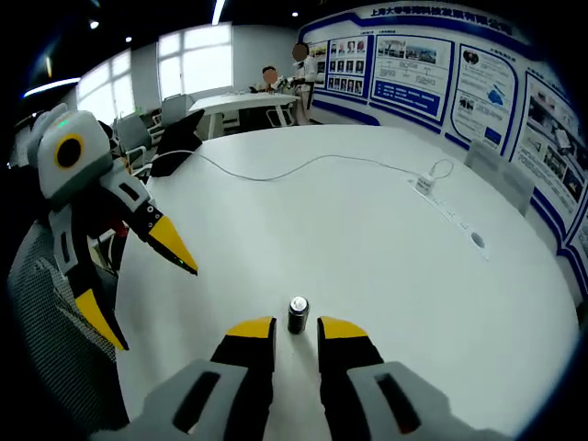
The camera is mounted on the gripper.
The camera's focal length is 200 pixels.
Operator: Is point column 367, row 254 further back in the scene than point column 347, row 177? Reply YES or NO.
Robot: NO
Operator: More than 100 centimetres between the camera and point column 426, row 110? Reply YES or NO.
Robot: YES
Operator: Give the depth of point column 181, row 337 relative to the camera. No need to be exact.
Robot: 15 centimetres
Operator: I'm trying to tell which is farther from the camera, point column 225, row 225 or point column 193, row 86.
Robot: point column 193, row 86
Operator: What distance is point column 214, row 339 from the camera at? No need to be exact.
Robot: 15 centimetres
